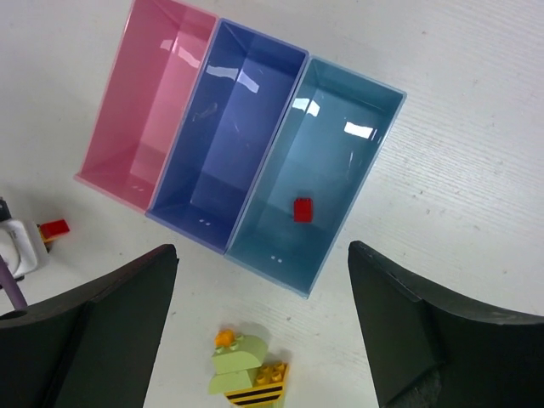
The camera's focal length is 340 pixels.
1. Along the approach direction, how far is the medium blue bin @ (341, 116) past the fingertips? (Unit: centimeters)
17.7cm
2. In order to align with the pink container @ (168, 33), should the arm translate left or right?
Left
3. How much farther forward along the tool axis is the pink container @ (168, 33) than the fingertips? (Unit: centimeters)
24.5cm
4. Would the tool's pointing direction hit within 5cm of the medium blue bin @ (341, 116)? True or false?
False
